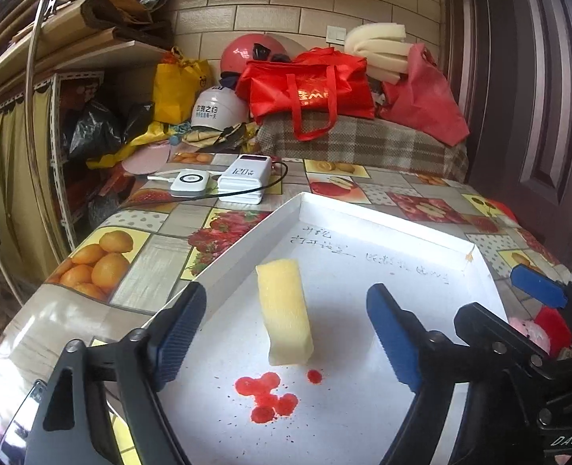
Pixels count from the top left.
The surface at [240, 210] sits 35 cm from the camera.
The range from the camera to the surface at [414, 176] is 59 cm.
Seen from the camera, the surface at [337, 376] lies at a depth of 15 cm.
Along the camera's viewing axis, the surface at [439, 306] is 21 cm out.
A straight line from the surface at [339, 316] to the surface at [414, 176] would be 55 cm long.
Looking through the camera, the surface at [415, 363] is about 6 cm away.
The distance from the surface at [240, 210] to the surface at [217, 267] is 17 cm.
